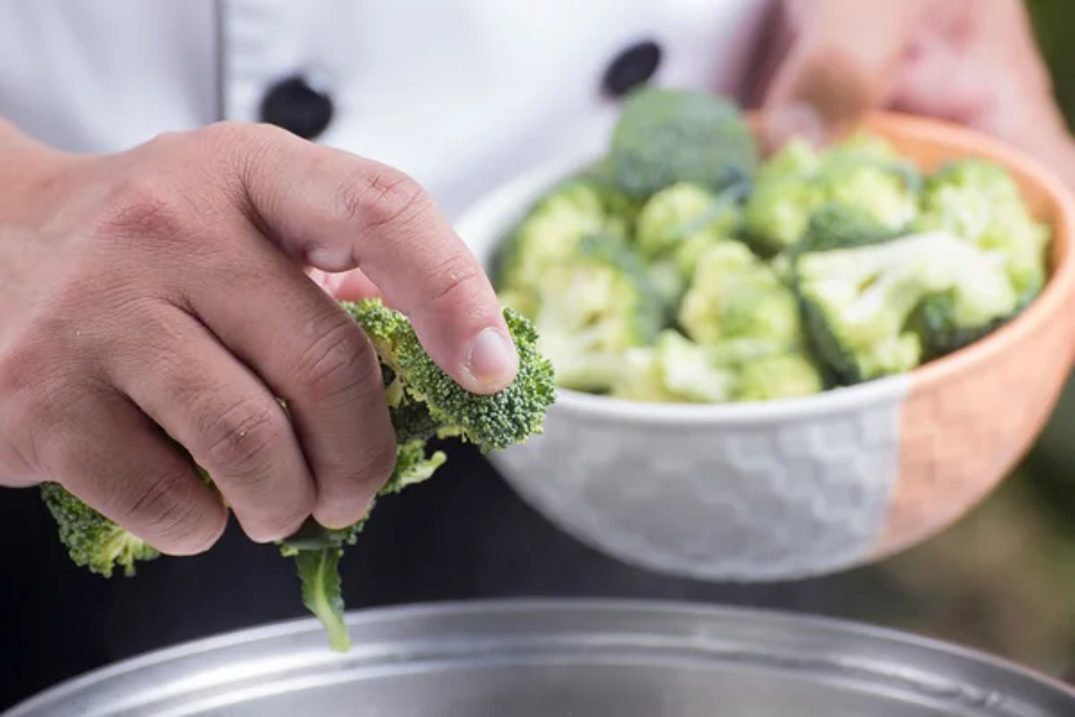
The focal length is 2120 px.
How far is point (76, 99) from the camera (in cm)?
67.9
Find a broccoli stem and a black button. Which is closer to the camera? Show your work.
Broccoli stem: at (325, 594), depth: about 54.6 cm
Black button: at (298, 108), depth: about 68.2 cm
Compare the depths: 54.6 < 68.2
Closer: broccoli stem
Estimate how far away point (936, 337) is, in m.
0.659
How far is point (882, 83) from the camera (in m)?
0.752
